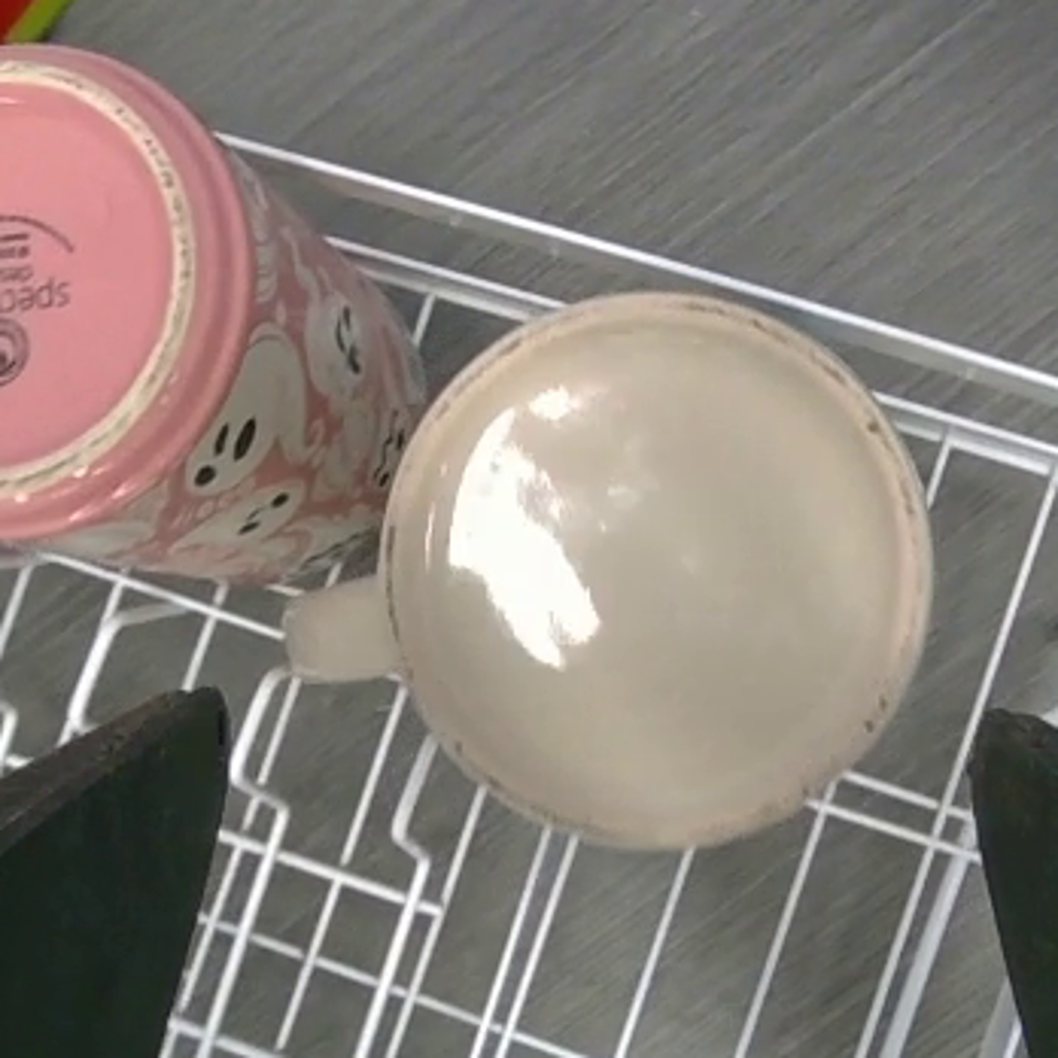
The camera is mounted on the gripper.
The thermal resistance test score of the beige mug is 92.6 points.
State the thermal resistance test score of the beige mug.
The beige mug's thermal resistance test score is 92.6 points.

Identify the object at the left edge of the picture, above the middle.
It is an upside-down pink cup decorated with white ghosts.

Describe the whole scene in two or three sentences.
Two upside-down drinking vessels sit side by side on a white wire rack, one pink with a ghost pattern and the other plain beige with a handle. The rack rests on a grey surface with a streaked, wood-like texture. Two dark gripper fingers reach in from the lower left and lower right.

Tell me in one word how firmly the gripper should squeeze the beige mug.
Gently

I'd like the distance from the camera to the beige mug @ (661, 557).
about 17.3 centimetres

